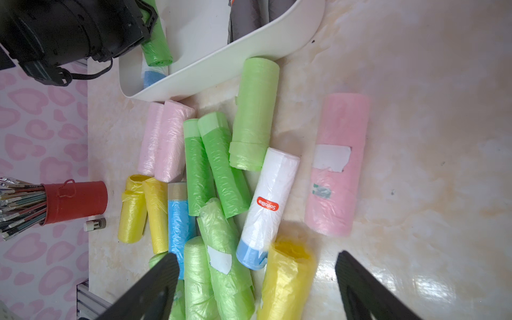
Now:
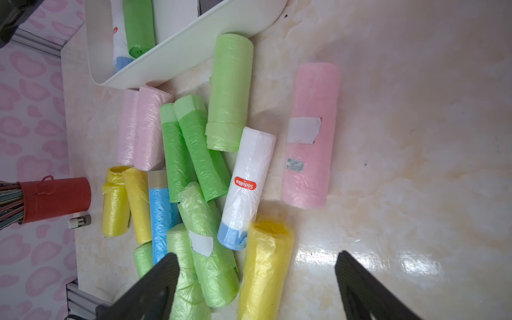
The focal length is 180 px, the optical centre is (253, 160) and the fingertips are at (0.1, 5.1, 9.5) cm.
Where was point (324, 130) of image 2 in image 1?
[353, 159]
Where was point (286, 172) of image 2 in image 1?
[311, 197]
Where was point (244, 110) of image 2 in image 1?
[268, 131]
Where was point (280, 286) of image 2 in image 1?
[300, 311]
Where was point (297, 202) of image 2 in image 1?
[323, 228]
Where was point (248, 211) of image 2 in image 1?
[269, 232]
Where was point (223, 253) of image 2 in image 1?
[241, 271]
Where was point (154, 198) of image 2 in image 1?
[172, 210]
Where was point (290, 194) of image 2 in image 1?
[316, 220]
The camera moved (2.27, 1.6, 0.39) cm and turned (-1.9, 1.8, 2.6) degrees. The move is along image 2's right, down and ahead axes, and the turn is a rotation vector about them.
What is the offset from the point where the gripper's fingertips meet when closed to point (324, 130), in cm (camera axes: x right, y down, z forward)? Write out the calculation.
Same point in image 1: (353, 159)
Lens distortion: small
Corrected for the turn = (353, 159) rotated by (1.9, -1.8, -2.6) degrees = (346, 149)
Parallax in x = 346 - 324 = 22 px
Pixels from centre = 346 - 253 = 93 px
Depth = (focal length × move right - pixels from centre × move ahead) / parallax = (180 × 2.27 - 93 × 0.39) / 22 = (408.6 - 36.27) / 22 = 372.33 / 22 = 16.9 cm
Right of the camera ≈ 6.7 cm
Down from the camera ≈ -2.6 cm
Offset = (right, down, depth) - fingertips = (6.7, -2.6, 16.9) - (0.1, 5.1, 9.5) = (6.6, -7.7, 7.4) cm
Between the fingers? no
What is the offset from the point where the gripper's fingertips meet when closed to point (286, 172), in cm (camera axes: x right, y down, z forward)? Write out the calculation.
Same point in image 1: (311, 197)
Lens distortion: small
Corrected for the turn = (311, 197) rotated by (1.9, -1.8, -2.6) degrees = (306, 188)
Parallax in x = 306 - 286 = 20 px
Pixels from centre = 306 - 253 = 53 px
Depth = (focal length × move right - pixels from centre × move ahead) / parallax = (180 × 2.27 - 53 × 0.39) / 20 = (408.6 - 20.67) / 20 = 387.93 / 20 = 19.4 cm
Right of the camera = (x - centre x) × depth / focal length = (286 - 253) × 19.4 / 180 = 3.6 cm
Down from the camera = (y - centre y) × depth / focal length = (172 - 160) × 19.4 / 180 = 1.3 cm
Offset = (right, down, depth) - fingertips = (3.6, 1.3, 19.4) - (0.1, 5.1, 9.5) = (3.5, -3.8, 9.9) cm
Between the fingers? no
